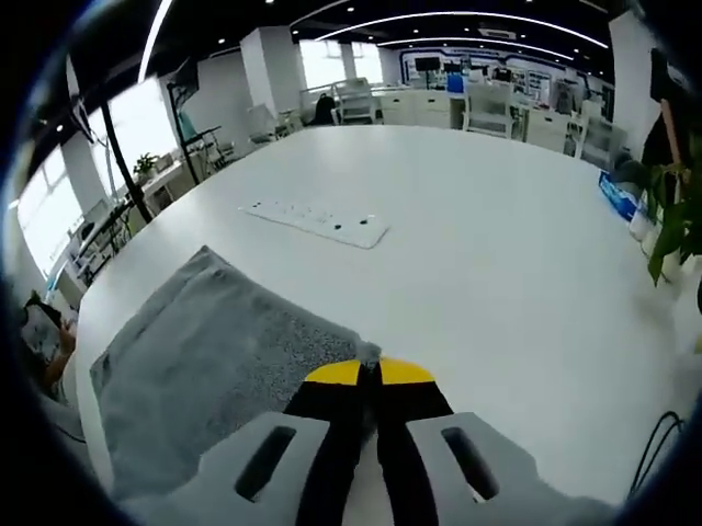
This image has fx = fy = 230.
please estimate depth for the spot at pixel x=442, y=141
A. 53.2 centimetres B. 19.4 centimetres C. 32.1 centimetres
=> A
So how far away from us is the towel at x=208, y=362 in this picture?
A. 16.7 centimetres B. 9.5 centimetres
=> A
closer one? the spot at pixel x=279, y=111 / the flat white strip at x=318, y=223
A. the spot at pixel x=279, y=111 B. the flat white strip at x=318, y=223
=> B
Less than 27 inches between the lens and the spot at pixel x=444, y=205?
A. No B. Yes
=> B
